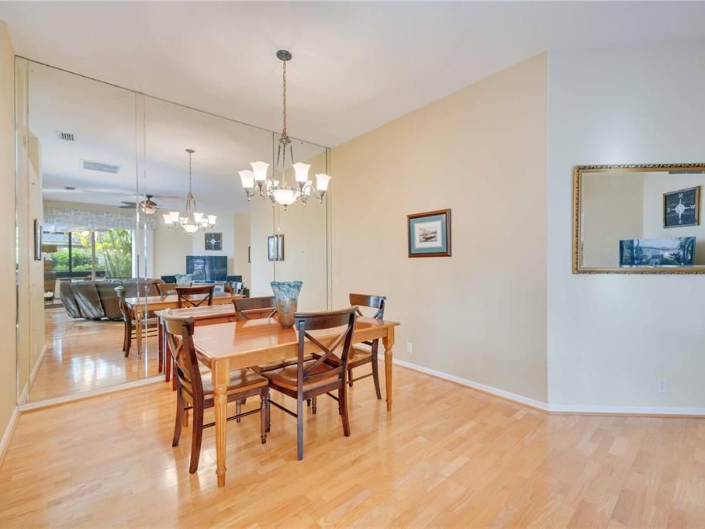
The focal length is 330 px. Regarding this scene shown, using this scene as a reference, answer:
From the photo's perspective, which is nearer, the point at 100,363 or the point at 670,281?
the point at 670,281

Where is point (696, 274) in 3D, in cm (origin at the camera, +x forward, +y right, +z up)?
(252, 269, -8)

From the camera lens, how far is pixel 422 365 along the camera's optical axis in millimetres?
3677

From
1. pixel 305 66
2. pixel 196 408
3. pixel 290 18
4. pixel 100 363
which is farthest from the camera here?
pixel 100 363

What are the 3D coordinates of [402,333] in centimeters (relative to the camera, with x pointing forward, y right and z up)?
(389, 60, -83)

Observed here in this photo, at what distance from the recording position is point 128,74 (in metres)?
3.01

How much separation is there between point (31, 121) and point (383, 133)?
11.5ft

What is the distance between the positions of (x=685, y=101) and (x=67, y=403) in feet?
18.6

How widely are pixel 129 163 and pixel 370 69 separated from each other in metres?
2.75

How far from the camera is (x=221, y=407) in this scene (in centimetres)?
184

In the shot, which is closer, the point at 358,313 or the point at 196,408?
the point at 196,408

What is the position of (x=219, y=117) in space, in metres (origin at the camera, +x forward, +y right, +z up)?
(3.84, -1.54, 1.70)

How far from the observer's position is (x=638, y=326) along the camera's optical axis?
2599 mm

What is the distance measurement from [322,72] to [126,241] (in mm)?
2666

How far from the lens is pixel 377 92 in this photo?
10.8 ft

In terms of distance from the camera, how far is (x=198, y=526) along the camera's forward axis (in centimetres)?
155

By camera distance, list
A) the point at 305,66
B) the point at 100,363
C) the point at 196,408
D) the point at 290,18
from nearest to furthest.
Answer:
1. the point at 196,408
2. the point at 290,18
3. the point at 305,66
4. the point at 100,363

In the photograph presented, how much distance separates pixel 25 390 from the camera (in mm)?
2766

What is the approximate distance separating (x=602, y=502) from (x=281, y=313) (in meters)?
2.16

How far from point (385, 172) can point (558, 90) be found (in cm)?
193

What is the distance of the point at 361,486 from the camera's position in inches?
71.1

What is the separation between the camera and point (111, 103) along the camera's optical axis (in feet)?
10.9

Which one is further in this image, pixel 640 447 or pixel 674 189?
pixel 674 189
